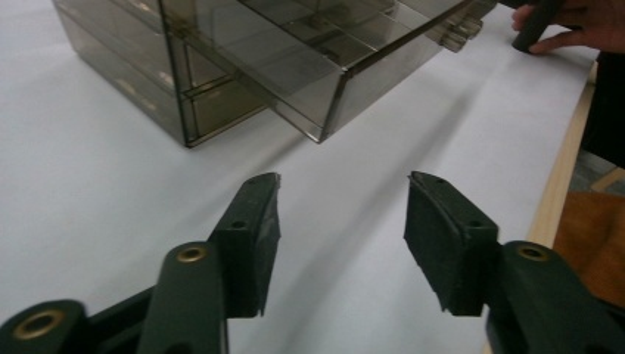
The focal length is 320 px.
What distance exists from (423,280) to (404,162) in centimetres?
8.2

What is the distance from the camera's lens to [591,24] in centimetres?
34.8

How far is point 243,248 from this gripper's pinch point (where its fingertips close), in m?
0.050

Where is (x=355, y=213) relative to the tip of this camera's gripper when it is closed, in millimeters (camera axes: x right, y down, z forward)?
(15, 13, 68)

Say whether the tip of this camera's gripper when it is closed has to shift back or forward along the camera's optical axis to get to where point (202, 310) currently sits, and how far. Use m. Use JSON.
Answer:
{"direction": "back", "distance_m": 0.059}

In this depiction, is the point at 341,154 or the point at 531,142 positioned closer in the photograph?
the point at 341,154

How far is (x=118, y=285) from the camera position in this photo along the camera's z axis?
0.441ft

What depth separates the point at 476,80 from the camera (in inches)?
12.18

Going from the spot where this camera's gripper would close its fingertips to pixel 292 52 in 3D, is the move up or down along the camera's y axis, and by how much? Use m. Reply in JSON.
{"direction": "up", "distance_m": 0.048}

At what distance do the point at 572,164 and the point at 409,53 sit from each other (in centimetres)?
21.7

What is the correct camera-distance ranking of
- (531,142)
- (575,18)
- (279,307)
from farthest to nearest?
(575,18) → (531,142) → (279,307)

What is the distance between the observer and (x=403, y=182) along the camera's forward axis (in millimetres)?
203

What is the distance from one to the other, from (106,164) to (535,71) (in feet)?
1.350

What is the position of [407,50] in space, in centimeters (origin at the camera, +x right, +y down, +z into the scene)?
(3.7, -5.0, 12.6)

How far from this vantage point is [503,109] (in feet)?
0.927

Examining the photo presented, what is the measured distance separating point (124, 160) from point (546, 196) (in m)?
0.271

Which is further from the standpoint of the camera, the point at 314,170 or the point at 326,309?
the point at 314,170

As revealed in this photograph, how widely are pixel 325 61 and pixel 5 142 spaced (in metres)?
0.184

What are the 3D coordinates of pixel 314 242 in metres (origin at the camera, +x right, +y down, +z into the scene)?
(0.001, 0.033, 0.164)

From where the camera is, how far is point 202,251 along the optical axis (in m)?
0.069

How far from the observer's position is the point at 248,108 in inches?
8.28

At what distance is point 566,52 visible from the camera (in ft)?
1.309

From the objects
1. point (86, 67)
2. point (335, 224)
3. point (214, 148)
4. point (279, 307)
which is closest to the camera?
point (279, 307)

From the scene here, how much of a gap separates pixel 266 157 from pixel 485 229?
0.145 metres

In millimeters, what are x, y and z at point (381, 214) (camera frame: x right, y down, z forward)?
(39, 21, 183)

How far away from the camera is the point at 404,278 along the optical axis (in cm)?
16.0

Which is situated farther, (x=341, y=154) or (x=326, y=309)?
(x=341, y=154)
